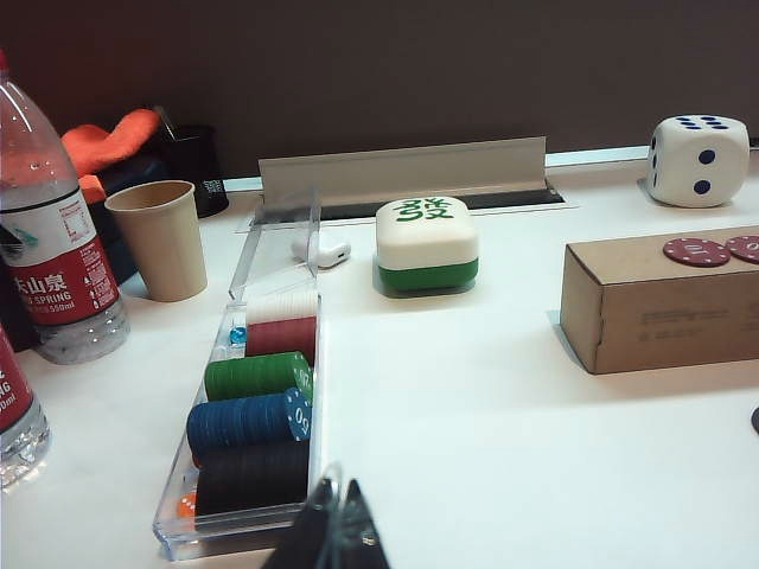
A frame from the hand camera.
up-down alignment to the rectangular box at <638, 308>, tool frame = down: 9 cm
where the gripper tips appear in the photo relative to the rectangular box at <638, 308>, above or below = below
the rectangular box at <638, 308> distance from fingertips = 29 cm
